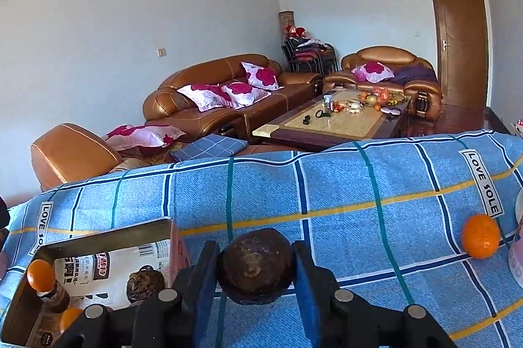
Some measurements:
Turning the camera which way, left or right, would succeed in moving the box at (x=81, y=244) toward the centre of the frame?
left
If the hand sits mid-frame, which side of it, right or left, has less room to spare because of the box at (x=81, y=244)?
left
